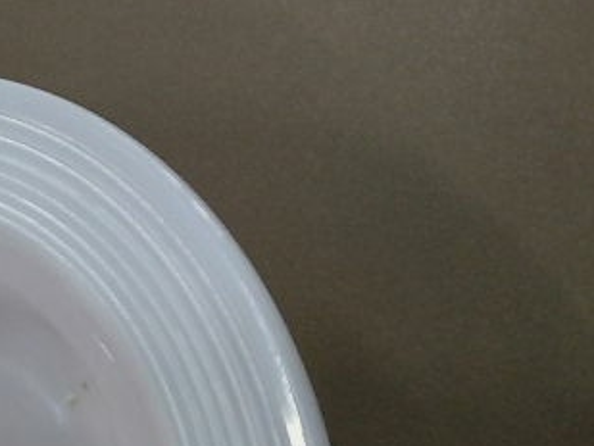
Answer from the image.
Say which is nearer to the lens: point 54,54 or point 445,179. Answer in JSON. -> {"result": "point 445,179"}
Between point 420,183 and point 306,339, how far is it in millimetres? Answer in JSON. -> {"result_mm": 41}
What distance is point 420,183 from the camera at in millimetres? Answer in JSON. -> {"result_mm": 194}
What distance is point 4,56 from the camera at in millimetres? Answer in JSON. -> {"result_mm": 232}
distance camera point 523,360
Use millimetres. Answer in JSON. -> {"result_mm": 179}
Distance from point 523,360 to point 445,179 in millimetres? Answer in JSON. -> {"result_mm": 40}
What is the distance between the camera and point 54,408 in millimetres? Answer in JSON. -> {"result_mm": 188}
